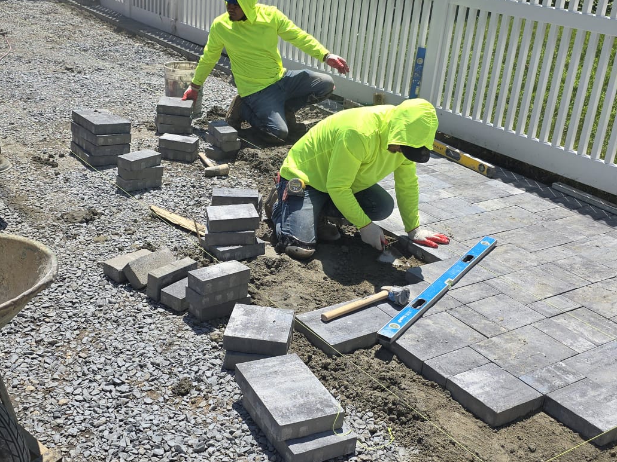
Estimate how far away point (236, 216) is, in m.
5.00
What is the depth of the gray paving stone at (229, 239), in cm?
503.5
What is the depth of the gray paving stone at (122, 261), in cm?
482.8
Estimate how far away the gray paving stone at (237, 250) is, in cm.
505.1
